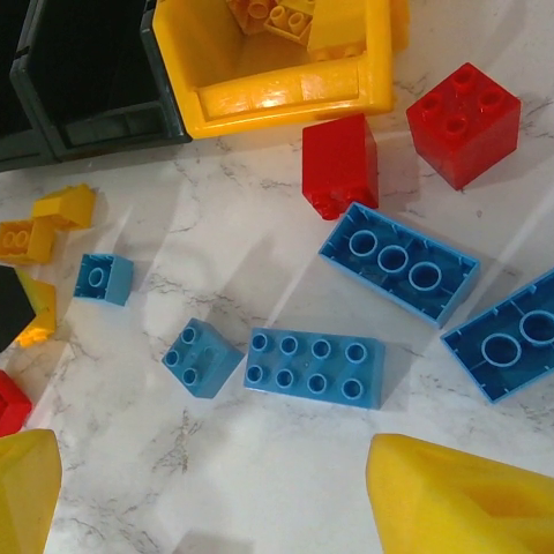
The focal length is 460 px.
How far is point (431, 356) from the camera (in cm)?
20.7
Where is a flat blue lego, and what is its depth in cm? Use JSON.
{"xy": [314, 367], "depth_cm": 21.5}
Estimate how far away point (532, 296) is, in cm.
17.9
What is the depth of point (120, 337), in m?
0.305
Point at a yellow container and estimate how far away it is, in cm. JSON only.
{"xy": [281, 87], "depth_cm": 24.1}
